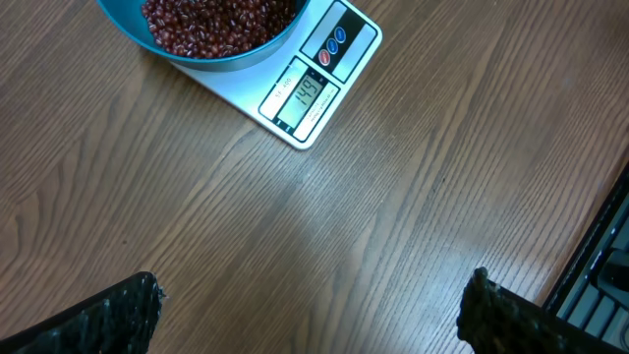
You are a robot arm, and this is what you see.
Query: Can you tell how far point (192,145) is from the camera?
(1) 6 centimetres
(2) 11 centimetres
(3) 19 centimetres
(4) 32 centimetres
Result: 4
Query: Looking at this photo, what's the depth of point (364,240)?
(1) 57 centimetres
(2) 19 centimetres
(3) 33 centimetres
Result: 3
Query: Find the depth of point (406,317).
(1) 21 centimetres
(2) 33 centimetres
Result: 2
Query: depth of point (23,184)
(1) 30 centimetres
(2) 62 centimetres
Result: 1
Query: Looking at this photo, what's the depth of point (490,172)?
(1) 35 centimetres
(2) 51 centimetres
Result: 1
